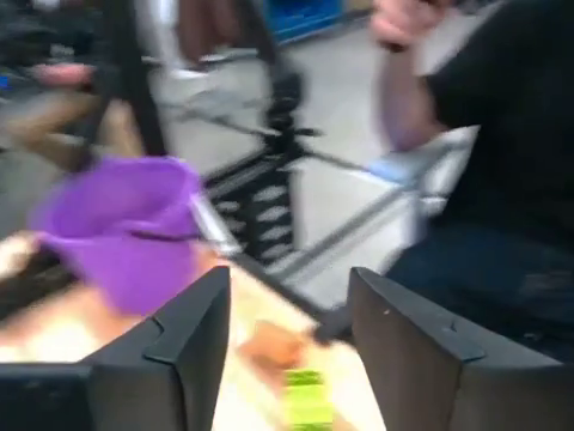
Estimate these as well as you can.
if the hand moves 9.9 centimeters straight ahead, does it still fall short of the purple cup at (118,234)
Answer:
Yep
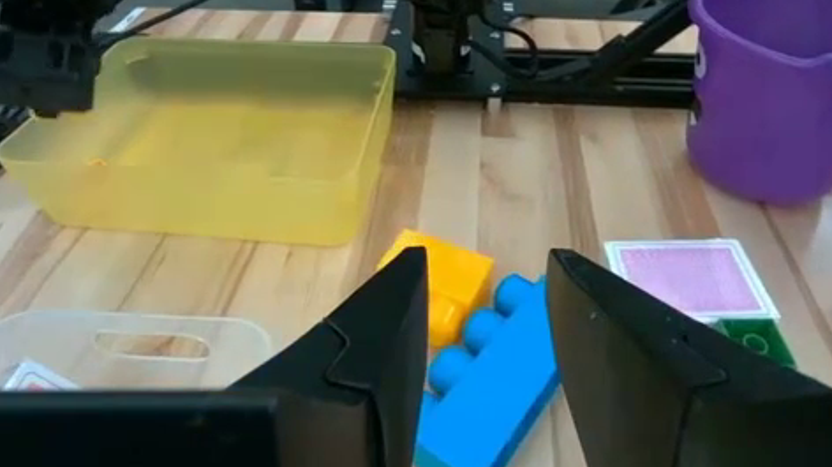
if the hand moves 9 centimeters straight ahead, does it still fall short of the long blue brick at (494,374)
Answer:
Yep
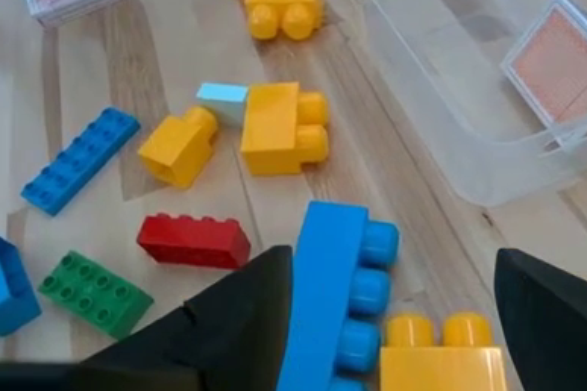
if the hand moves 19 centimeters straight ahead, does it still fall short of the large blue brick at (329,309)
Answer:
Nope
